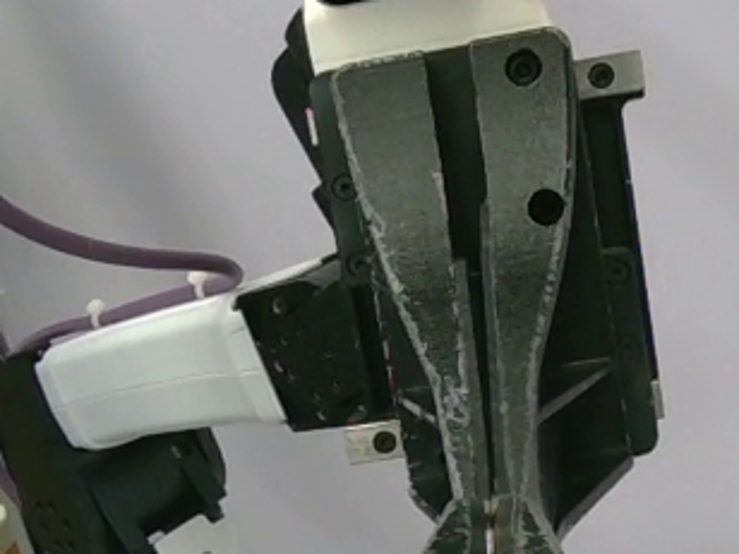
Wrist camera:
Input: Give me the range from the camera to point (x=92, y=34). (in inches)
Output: 28.3
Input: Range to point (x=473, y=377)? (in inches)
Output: 7.9
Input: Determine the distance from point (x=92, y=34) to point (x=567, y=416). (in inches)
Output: 22.2
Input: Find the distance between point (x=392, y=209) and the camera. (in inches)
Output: 9.0
